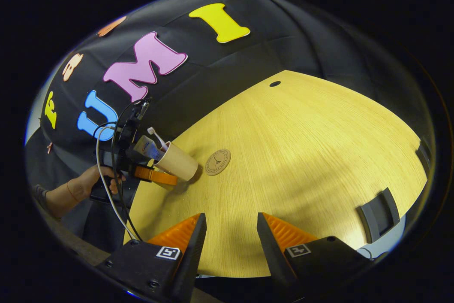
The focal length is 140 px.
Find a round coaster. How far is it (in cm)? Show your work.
Pixel: (217, 162)
Opposite edges: (205, 172), (230, 152)
Size in pixels = √((230 - 205)² + (172 - 152)²) = 32 px
True size ≈ 9.0 cm
Depth = focal length × true size / size in pixels = 140 × 9.0 / 32 = 39.4 cm
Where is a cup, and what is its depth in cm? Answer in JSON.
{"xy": [178, 165], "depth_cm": 30.6}
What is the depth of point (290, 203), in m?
0.18
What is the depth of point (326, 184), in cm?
15.6
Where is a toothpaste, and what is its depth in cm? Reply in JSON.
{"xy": [147, 148], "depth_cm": 27.6}
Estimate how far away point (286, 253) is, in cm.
6.2
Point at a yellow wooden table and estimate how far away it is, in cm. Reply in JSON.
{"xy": [314, 148], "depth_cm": 20.7}
